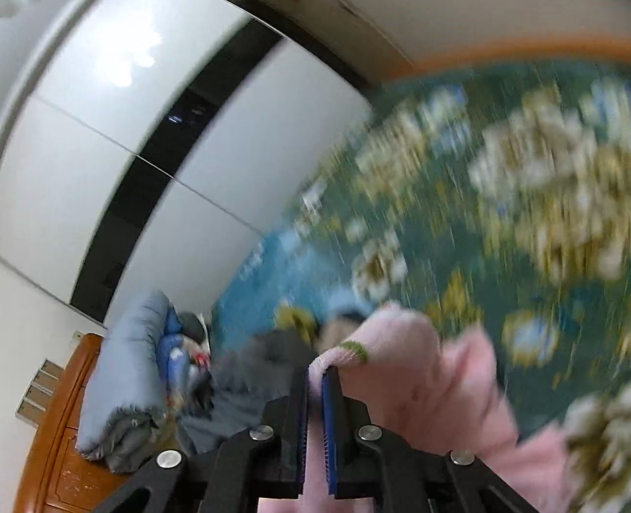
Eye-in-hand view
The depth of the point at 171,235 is 154.8 cm.
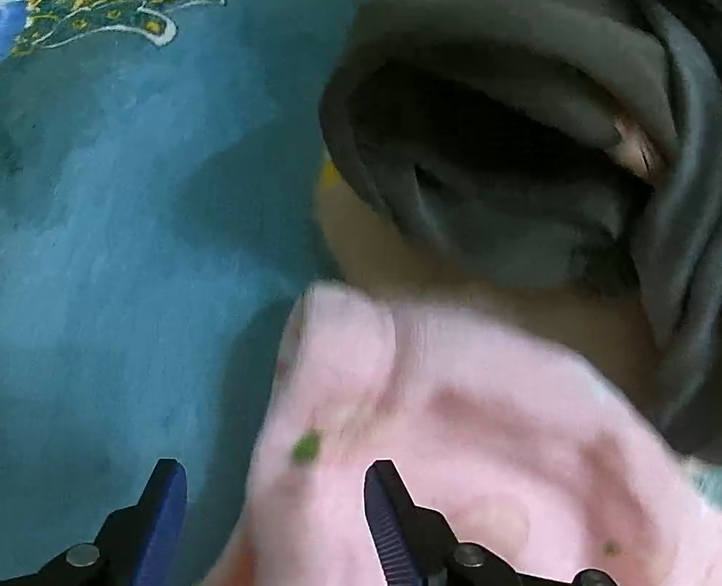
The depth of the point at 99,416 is 15.3 cm.
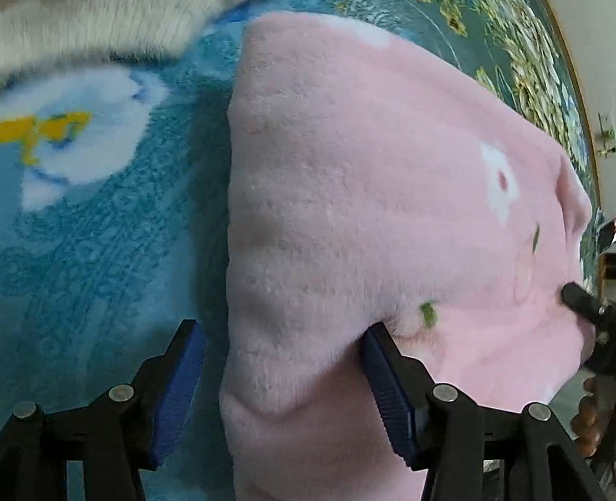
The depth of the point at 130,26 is 10.6 cm.
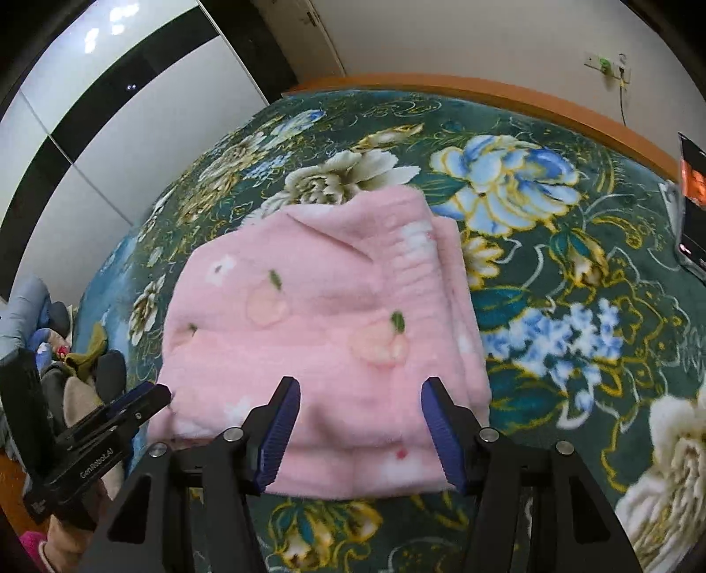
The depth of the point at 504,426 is 15.6 cm.
